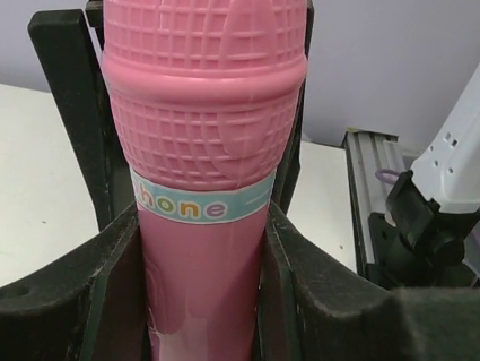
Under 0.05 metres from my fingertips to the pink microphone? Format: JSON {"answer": false}
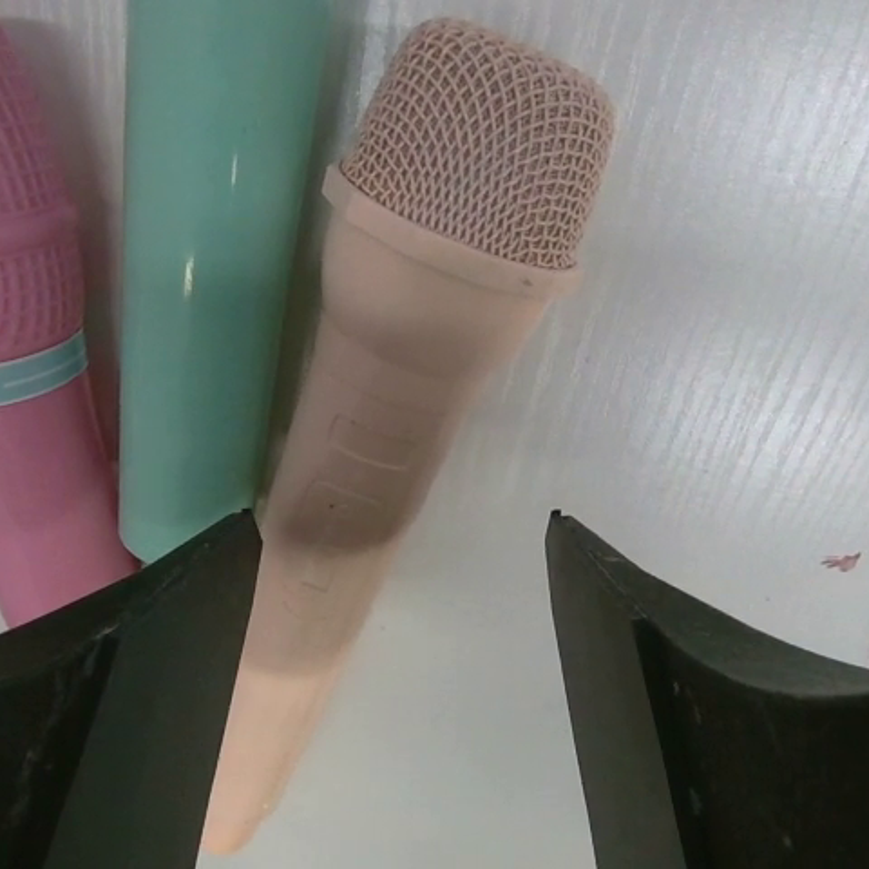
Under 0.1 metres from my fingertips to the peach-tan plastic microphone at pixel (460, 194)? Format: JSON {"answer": true}
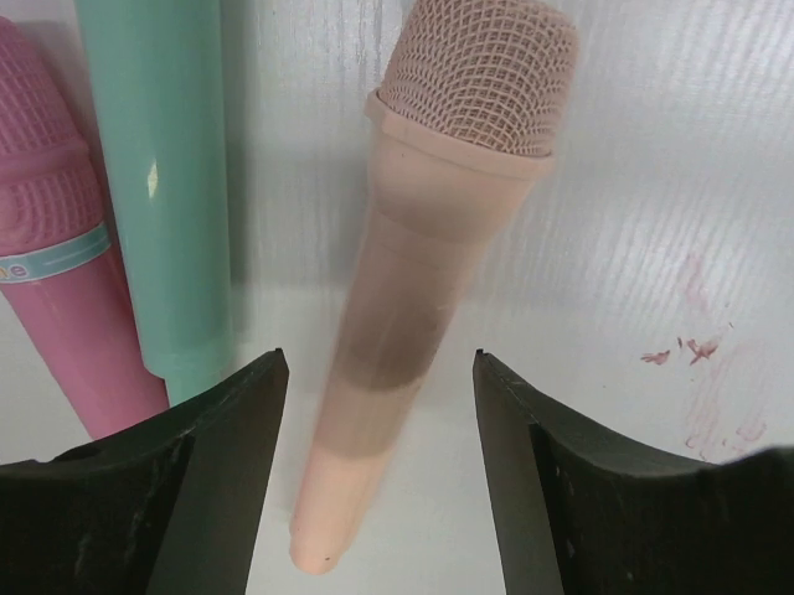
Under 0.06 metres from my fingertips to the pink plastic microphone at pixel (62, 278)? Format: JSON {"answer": false}
